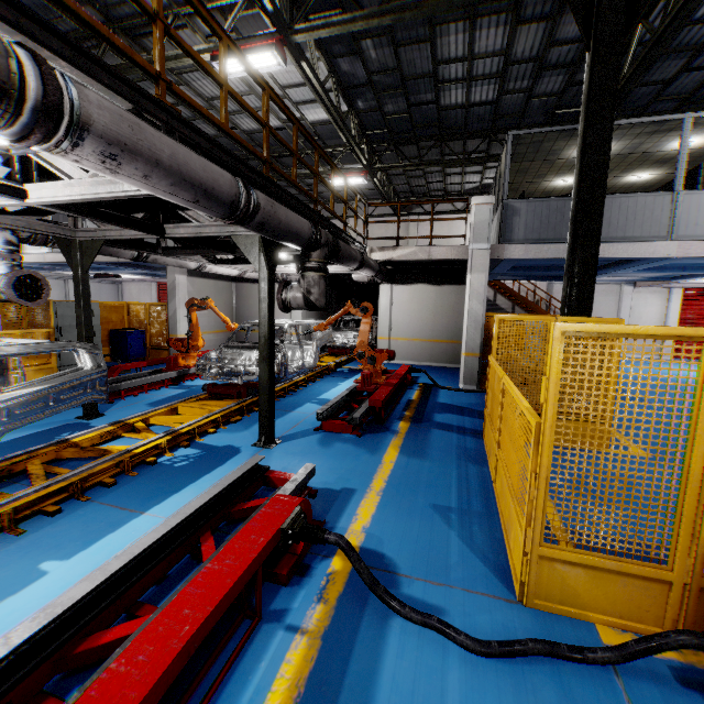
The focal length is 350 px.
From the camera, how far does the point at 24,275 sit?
560 cm

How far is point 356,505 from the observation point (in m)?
4.15

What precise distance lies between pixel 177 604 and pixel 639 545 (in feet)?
14.0

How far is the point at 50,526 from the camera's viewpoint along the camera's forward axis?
3.61m

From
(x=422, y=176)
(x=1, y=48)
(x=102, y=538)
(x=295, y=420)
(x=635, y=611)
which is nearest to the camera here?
(x=1, y=48)

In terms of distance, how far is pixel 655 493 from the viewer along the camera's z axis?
4633 millimetres

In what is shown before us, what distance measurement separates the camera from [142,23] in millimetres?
8586

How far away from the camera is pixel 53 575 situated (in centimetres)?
296

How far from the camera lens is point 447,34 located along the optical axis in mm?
8875

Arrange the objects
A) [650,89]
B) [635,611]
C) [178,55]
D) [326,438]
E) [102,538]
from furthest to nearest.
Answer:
[650,89] → [178,55] → [326,438] → [102,538] → [635,611]

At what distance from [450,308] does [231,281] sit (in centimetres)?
999

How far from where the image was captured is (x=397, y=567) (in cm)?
318

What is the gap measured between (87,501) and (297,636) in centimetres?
312

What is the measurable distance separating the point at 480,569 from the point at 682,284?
22.5 m

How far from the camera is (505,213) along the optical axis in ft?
32.4

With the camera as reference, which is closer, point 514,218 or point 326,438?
point 326,438

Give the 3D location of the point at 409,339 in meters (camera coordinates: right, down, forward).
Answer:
(2.40, -0.53, 14.62)

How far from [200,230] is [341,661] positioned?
230 inches

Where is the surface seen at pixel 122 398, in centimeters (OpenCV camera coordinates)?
(-538, 110, 825)

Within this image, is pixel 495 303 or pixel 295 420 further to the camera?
pixel 495 303

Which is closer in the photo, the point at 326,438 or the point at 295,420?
the point at 326,438

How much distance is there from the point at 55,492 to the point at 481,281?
9861mm

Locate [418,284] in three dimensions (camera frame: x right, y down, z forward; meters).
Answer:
(2.70, -2.74, 14.27)
